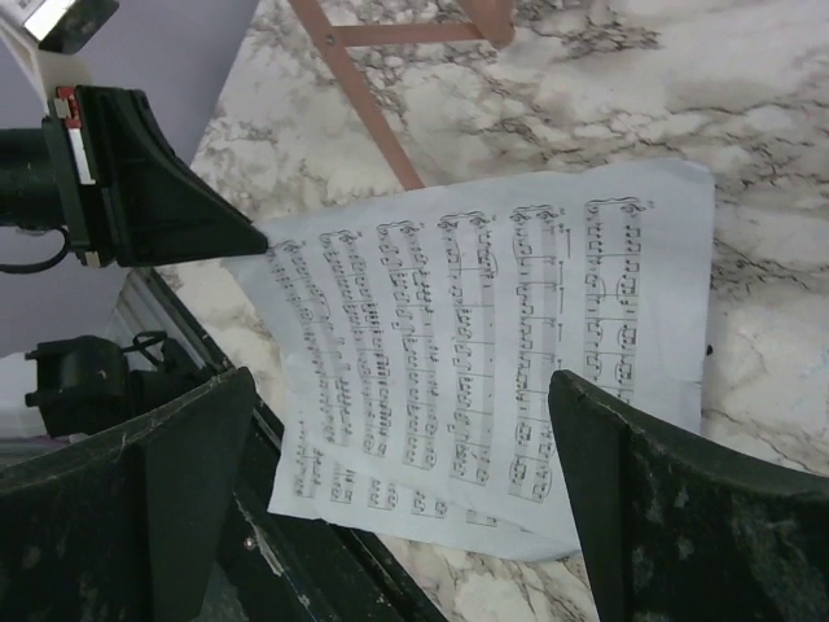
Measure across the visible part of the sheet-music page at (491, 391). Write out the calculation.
True size ≈ 22.2 cm
Edge pixels: (464, 184), (514, 556)
Size in the image = √((514 - 464)² + (556 - 184)²) = 375 px
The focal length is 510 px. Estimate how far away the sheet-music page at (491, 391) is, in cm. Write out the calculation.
Depth = focal length · true size / size in the image = 510 · 22.2 / 375 = 30.2 cm
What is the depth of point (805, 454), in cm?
22.8
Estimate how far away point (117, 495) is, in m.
0.083
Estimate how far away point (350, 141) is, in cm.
47.9
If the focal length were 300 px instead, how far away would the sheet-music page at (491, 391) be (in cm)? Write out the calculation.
Depth = focal length · true size / size in the image = 300 · 22.2 / 375 = 17.8 cm
